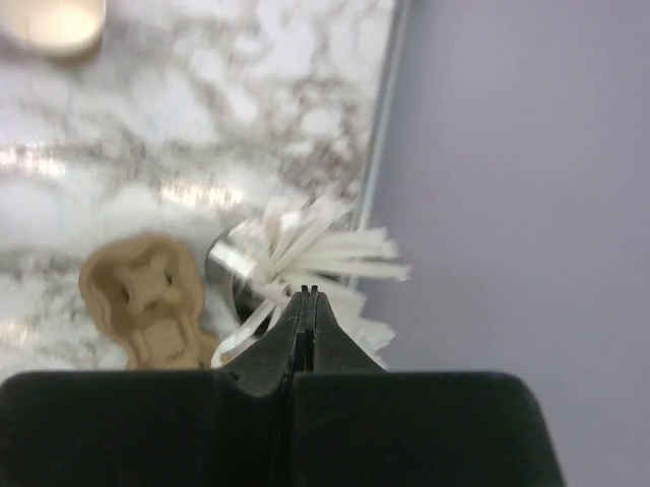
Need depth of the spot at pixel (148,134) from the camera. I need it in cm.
43.8 centimetres from the camera.
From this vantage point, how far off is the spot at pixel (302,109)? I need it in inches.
I'd say 19.9 inches.
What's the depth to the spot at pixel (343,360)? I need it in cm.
I'd estimate 8.2 centimetres.
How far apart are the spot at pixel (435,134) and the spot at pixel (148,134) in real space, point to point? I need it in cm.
33.5 centimetres or so.
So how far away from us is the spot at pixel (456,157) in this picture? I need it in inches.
It's about 17.7 inches away.
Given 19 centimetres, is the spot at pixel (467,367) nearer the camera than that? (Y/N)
N
